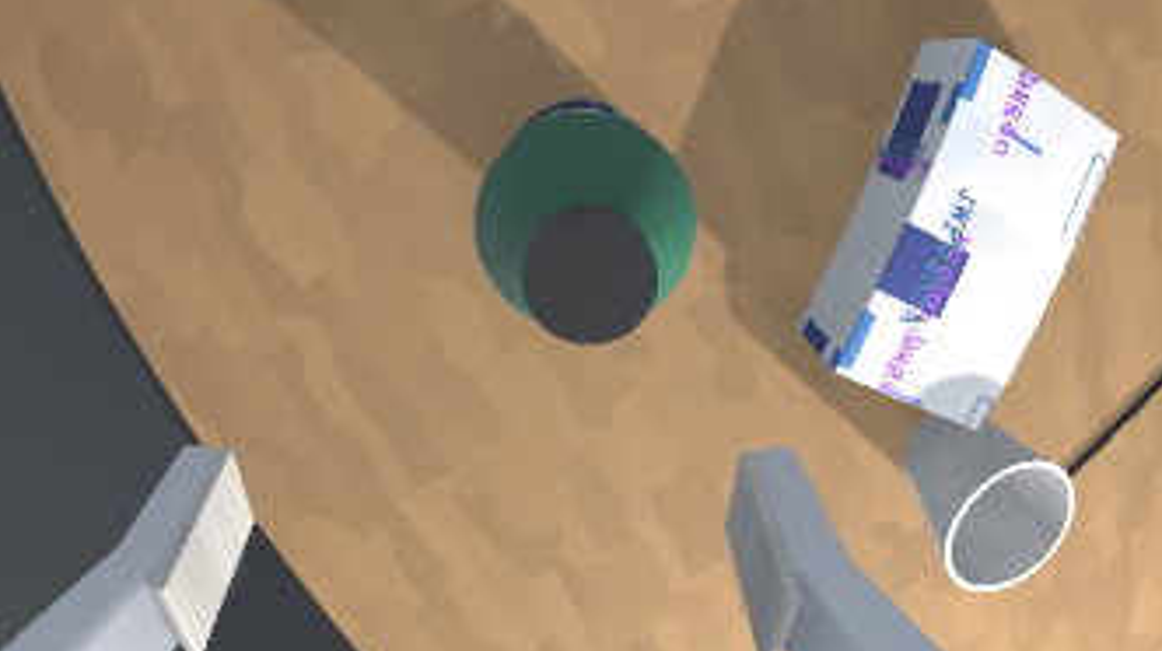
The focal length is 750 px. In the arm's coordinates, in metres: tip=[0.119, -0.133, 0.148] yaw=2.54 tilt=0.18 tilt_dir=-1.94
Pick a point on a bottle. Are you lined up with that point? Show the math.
Bottle: at (586, 250)
Going straight down, the gripper lands at: (520, 307)
Gap right in the image ≈ 0.018 m
Gap up in the image ≈ 0.030 m
Image right, in the arm's axes = (cos(yaw), sin(yaw)) = (cos(2.54), sin(2.54)) = (-0.824, 0.566)
Image up, in the arm's axes = (-sin(yaw), cos(yaw)) = (-0.566, -0.824)
Move = gap right × image right + gap up × image up = 0.018 × (-0.824, 0.566) + 0.030 × (-0.566, -0.824) = (-0.032, -0.015) m
Target = tip + move = (0.119, -0.133) + (-0.032, -0.015) = (0.087, -0.148) m
Length of the move = √((-0.032)² + (-0.015)²) = 0.035 m
Lined up (within 0.02 m)? 0.035 ≥ 0.02, so no
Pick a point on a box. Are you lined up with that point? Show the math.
Box: at (960, 232)
Going straight down, the gripper lands at: (520, 307)
Gap right in the image ≈ 0.183 m
Gap up in the image ≈ 0.011 m
Image right, in the arm's axes = (cos(yaw), sin(yaw)) = (cos(2.54), sin(2.54)) = (-0.824, 0.566)
Image up, in the arm's axes = (-sin(yaw), cos(yaw)) = (-0.566, -0.824)
Move = gap right × image right + gap up × image up = 0.183 × (-0.824, 0.566) + 0.011 × (-0.566, -0.824) = (-0.157, 0.095) m
Target = tip + move = (0.119, -0.133) + (-0.157, 0.095) = (-0.038, -0.038) m
Length of the move = √((-0.157)² + 0.095²) = 0.184 m
Lined up (within 0.02 m)? 0.184 ≥ 0.02, so no
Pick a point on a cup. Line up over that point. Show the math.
Cup: at (1002, 516)
Going straight down, the gripper lands at: (520, 307)
Gap right in the image ≈ 0.255 m
Gap up in the image ≈ -0.145 m
Image right, in the arm's axes = (cos(yaw), sin(yaw)) = (cos(2.54), sin(2.54)) = (-0.824, 0.566)
Image up, in the arm's axes = (-sin(yaw), cos(yaw)) = (-0.566, -0.824)
Move = gap right × image right + gap up × image up = 0.255 × (-0.824, 0.566) + (-0.145) × (-0.566, -0.824) = (-0.128, 0.264) m
Target = tip + move = (0.119, -0.133) + (-0.128, 0.264) = (-0.009, 0.131) m
Length of the move = √((-0.128)² + 0.264²) = 0.293 m
Lined up to begin with (within 0.02 m)? 0.293 ≥ 0.02, so no
